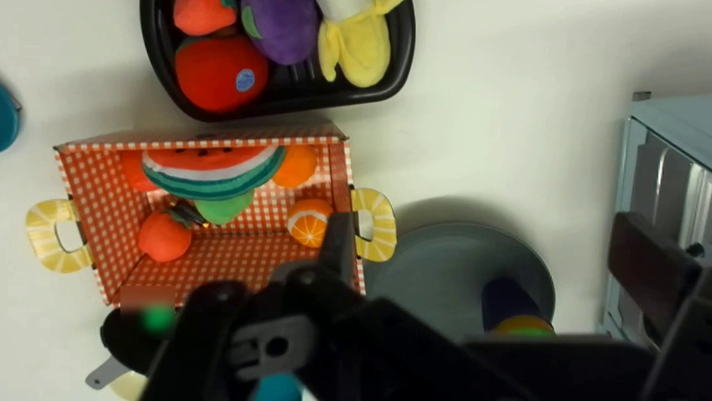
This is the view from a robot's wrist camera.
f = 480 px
Input: Which way, left or right, should the red tomato-like plush at (218, 75) be pushed, as seen from the camera, to bring it to the middle of the picture? Answer in JSON.
Output: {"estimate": "right"}
Input: Which half of a non-mirrored copy of this photo contains the strawberry plush at (201, 3), left or right? Answer in JSON.
Output: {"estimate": "left"}
